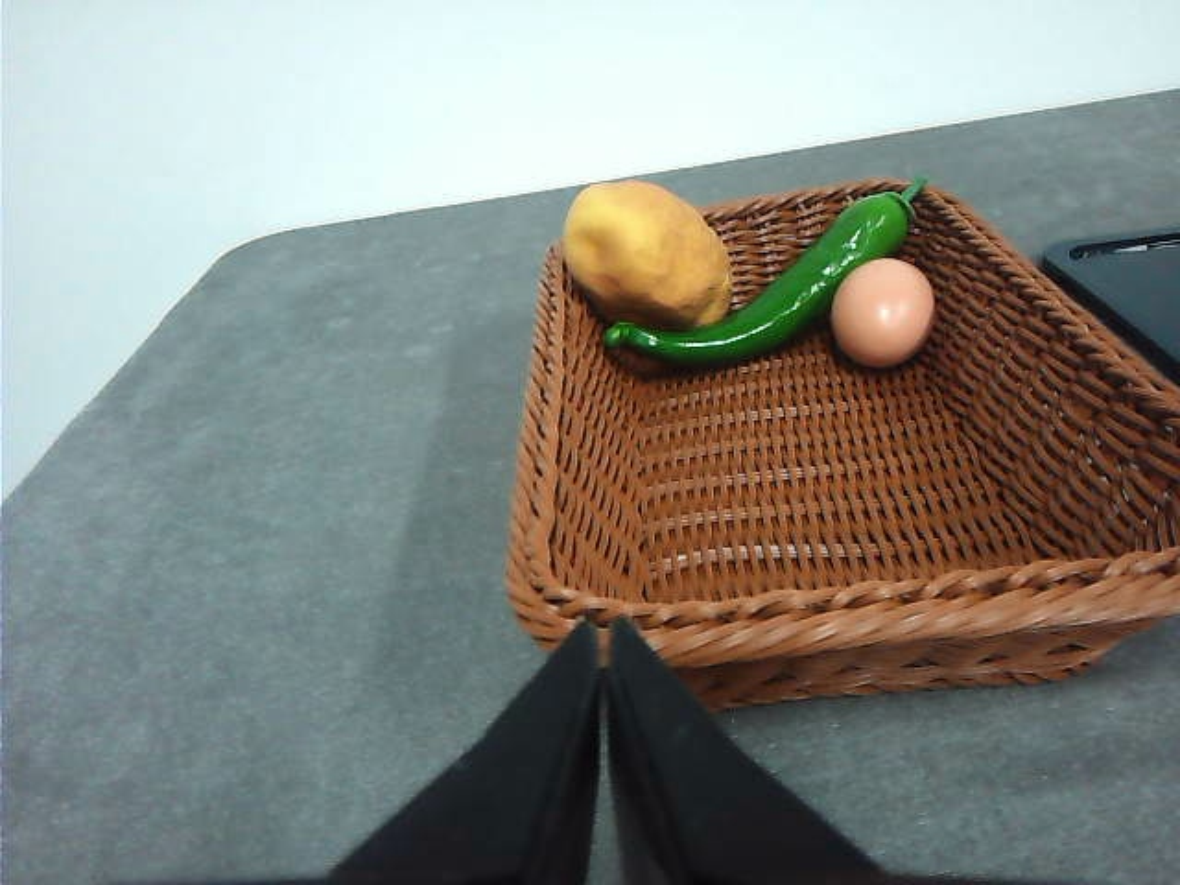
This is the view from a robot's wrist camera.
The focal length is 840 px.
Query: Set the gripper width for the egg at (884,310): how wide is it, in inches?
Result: 1.7
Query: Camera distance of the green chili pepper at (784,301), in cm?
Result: 38.7
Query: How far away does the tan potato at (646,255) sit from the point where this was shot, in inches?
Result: 14.0
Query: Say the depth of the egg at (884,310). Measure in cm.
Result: 35.1
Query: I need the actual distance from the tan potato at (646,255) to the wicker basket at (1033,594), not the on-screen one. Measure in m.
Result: 0.214
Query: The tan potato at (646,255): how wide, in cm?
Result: 7.9
